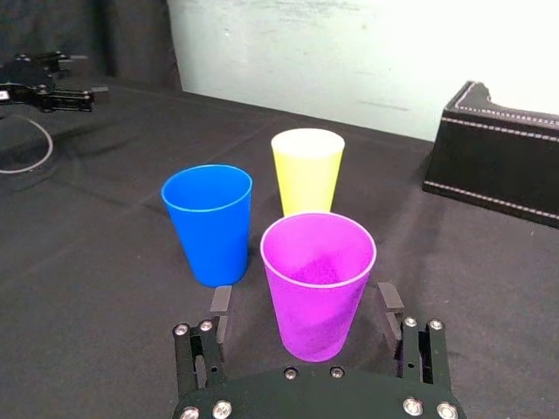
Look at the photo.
Prompt: Locate the yellow-green cup with one point.
Response: column 307, row 170

Prompt: Locate a blue cup and estimate the distance from the camera (inches).
Response: column 210, row 223, 8.8 inches

